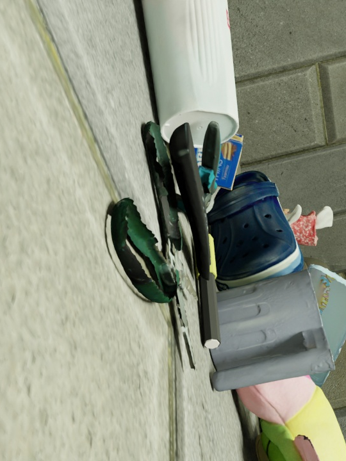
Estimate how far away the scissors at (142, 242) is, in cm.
38.7
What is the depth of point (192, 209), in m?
0.472
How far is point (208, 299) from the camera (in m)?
0.529
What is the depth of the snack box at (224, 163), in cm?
70.8
